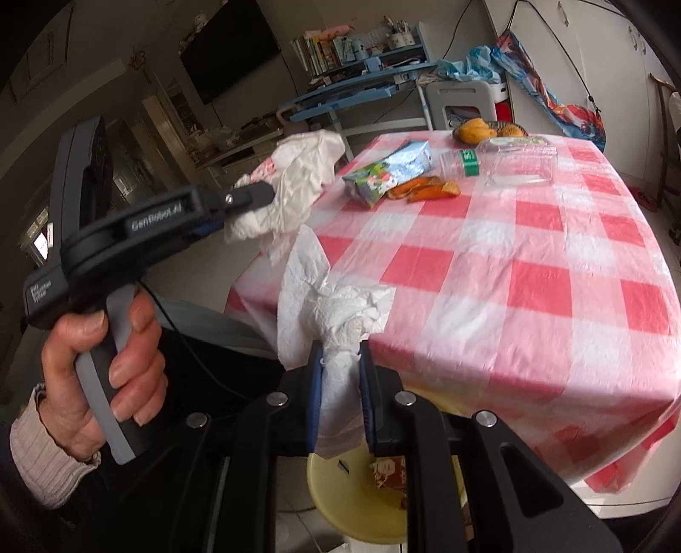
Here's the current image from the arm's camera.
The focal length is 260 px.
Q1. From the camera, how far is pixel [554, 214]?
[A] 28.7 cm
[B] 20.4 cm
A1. [B]

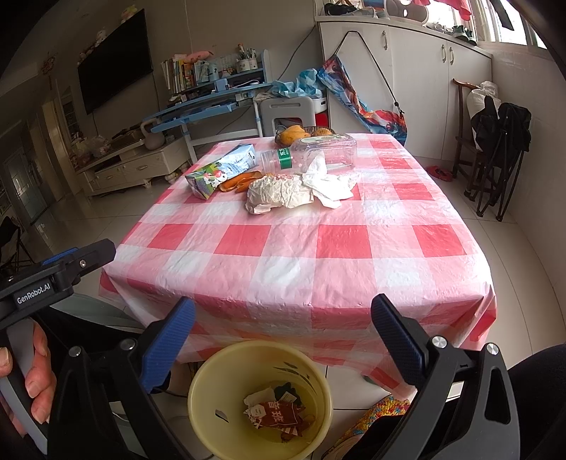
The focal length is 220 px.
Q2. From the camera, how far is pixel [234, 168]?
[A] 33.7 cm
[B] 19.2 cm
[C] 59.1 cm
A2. [A]

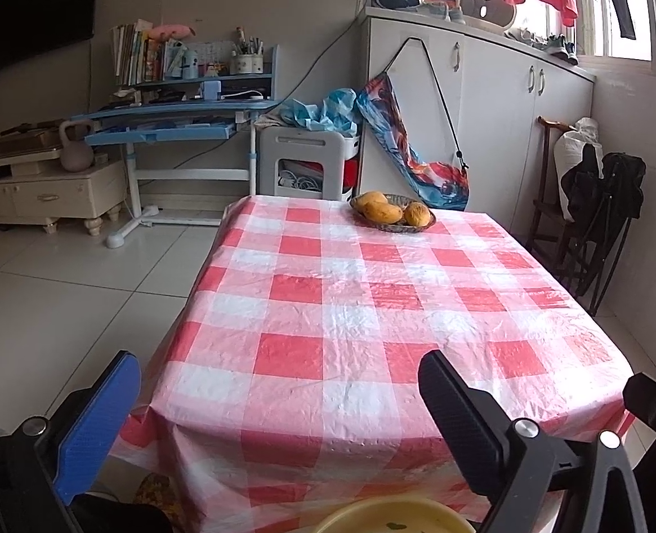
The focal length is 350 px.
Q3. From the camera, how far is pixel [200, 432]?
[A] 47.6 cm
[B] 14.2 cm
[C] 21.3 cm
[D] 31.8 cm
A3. [C]

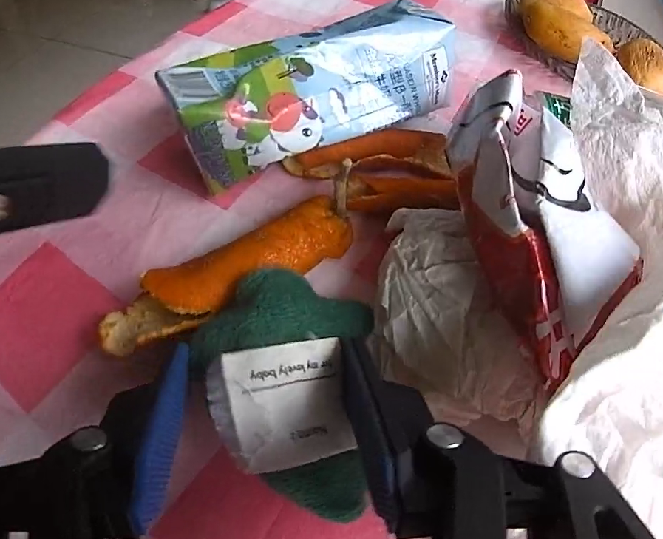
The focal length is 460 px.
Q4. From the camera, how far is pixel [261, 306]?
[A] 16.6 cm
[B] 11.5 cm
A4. [B]

